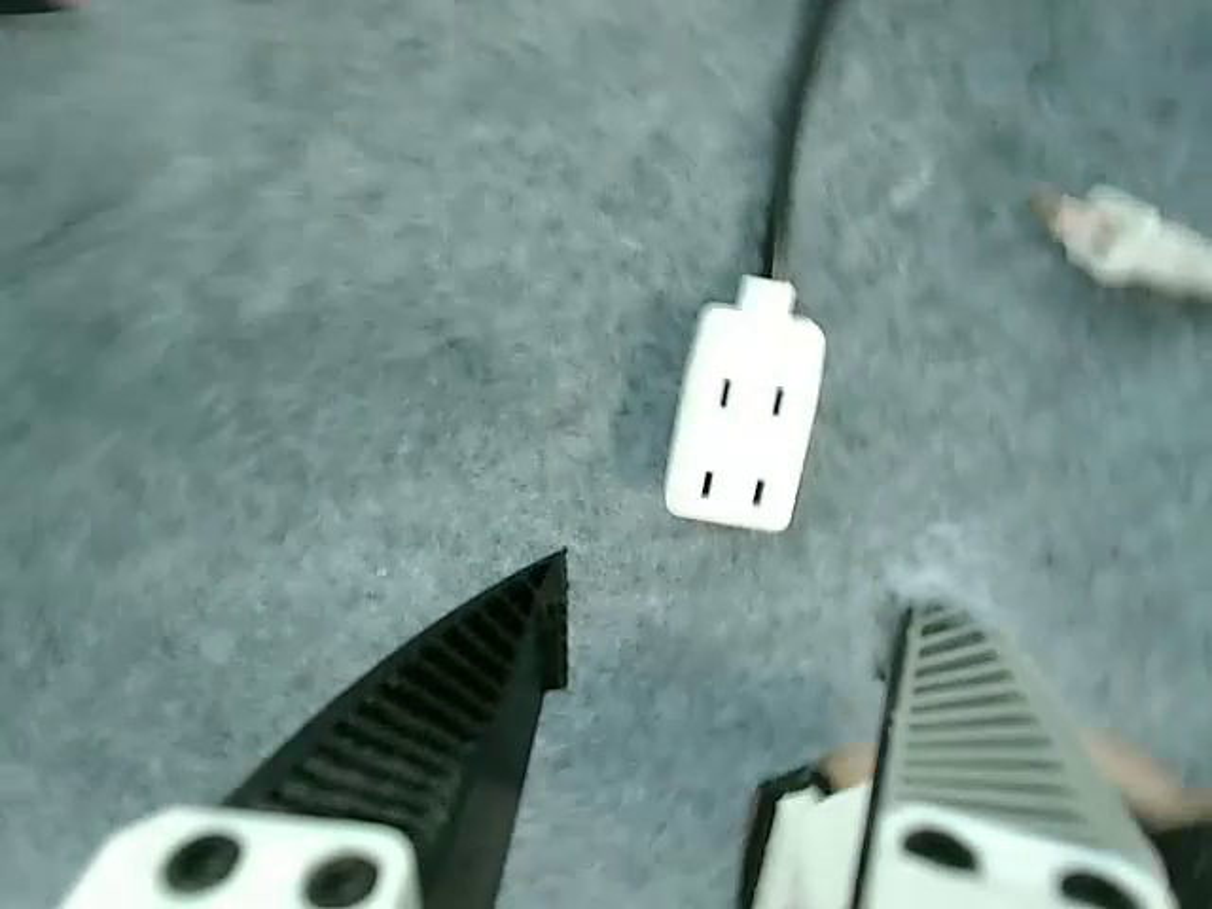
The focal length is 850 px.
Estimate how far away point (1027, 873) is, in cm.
7.0
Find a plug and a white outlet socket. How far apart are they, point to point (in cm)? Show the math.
Plug: at (1137, 247), depth ≈ 18.0 cm
White outlet socket: at (745, 419), depth ≈ 19.1 cm
Offset across the image ≈ 8.8 cm
Depth offset = 19.1 - 18.0 = 1.1 cm
Straight-line distance = √(offset across the image² + depth offset²) = √(8.8² + 1.1²) = 8.9 cm
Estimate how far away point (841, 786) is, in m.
0.239
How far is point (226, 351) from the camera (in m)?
0.219
